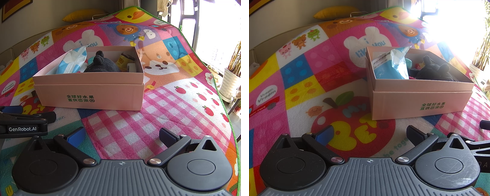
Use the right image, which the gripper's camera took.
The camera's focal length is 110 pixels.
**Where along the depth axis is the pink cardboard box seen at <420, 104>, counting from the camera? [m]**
about 0.155 m

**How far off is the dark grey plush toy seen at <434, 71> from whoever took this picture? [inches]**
about 6.8 in

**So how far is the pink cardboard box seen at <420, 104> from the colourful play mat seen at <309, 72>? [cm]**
about 29.3 cm

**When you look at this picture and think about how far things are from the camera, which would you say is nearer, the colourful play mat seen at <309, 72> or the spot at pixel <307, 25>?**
the colourful play mat seen at <309, 72>

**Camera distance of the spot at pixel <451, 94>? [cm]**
about 15.4 cm

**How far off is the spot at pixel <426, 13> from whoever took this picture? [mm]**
about 1921 mm

